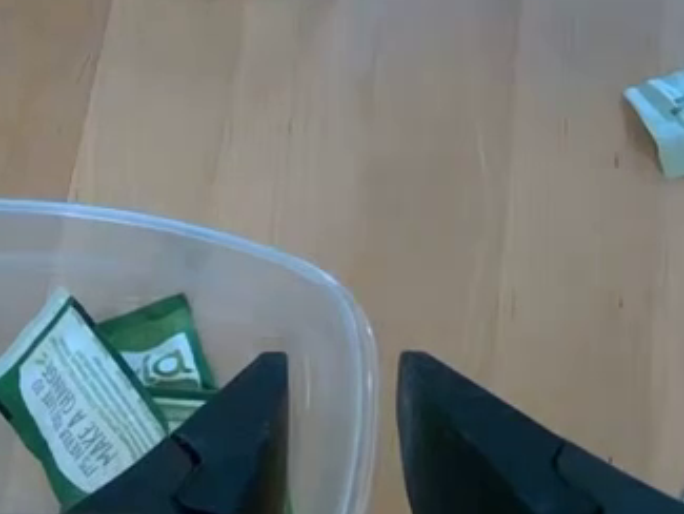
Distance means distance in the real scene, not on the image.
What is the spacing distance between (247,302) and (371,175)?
2.25 inches

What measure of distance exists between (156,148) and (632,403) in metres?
0.17

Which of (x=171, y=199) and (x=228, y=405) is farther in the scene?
(x=171, y=199)

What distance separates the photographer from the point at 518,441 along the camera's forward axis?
0.08m

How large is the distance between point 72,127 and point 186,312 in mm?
75

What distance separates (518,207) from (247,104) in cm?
9.4

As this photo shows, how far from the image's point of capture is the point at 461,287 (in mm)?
217

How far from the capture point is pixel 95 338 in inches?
7.11

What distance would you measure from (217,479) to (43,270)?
16.5 cm

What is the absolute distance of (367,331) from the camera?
0.21 m

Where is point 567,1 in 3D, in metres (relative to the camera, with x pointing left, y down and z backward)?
(-0.076, -0.087, -0.244)

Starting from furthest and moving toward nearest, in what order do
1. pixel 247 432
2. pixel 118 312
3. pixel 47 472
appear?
pixel 118 312 > pixel 47 472 > pixel 247 432

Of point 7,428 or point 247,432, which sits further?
point 7,428

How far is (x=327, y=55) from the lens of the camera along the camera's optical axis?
0.762 feet

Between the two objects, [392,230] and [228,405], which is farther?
[392,230]

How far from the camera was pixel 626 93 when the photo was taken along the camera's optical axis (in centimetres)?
23.6

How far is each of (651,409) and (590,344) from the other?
0.083 ft

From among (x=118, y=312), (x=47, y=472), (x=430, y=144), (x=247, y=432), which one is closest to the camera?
(x=247, y=432)

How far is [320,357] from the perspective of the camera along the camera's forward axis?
0.21m

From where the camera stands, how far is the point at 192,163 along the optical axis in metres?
0.22

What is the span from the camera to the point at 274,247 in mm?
214

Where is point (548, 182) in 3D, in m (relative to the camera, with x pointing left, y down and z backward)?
(-0.065, -0.024, -0.228)

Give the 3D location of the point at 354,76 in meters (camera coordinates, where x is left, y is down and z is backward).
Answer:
(-0.003, -0.060, -0.231)
